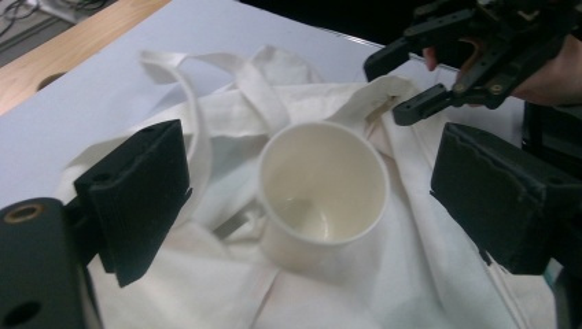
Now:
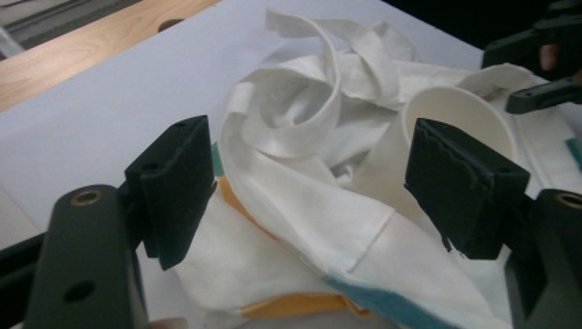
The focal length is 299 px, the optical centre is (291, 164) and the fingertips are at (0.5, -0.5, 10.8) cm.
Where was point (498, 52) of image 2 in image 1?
[376, 65]
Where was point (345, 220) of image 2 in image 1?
[221, 297]
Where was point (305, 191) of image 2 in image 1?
[177, 270]
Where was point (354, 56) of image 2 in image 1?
[234, 93]
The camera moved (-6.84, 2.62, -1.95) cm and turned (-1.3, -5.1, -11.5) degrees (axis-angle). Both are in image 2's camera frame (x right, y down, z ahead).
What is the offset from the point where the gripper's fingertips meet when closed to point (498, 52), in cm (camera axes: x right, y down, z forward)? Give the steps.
Match in image 1: (376, 65)
Lens distortion: small
Corrected for the turn = (376, 65) rotated by (1.3, 5.1, 11.5) degrees = (426, 77)
Parallax in x = 426 − 498 = -72 px
Pixels from centre = 426 − 291 = 135 px
Depth = (focal length × move right − pixels from centre × move ahead) / parallax = (299 × (-6.84) − 135 × (-1.95)) / (-72) = (-2045.16 − (-263.25)) / (-72) = -1781.91 / (-72) = 24.7 cm
Right of the camera ≈ 17.4 cm
Down from the camera ≈ -9.4 cm
Offset = (right, down, depth) − fingertips = (17.4, -9.4, 24.7) − (0.5, -0.5, 10.8) = (16.9, -8.9, 13.9) cm
Is that point where the fingertips would close? no
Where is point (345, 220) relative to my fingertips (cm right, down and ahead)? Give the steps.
Match in image 1: (221, 297)
Lens distortion: small
Corrected for the turn = (221, 297) rotated by (1.3, 5.1, 11.5) degrees = (225, 273)
Parallax in x = 225 − 345 = -120 px
Pixels from centre = 225 − 291 = -66 px
Depth = (focal length × move right − pixels from centre × move ahead) / parallax = (299 × (-6.84) − (-66) × (-1.95)) / (-120) = (-2045.16 − 128.7) / (-120) = -2173.86 / (-120) = 18.1 cm
Right of the camera = (x − centre x) × depth / focal length = (345 − 291) × 18.1 / 299 = 3.3 cm
Down from the camera = (y − centre y) × depth / focal length = (220 − 164) × 18.1 / 299 = 3.4 cm
Offset = (right, down, depth) − fingertips = (3.3, 3.4, 18.1) − (0.5, -0.5, 10.8) = (2.8, 3.9, 7.3) cm
Is that point where the fingertips would close? no
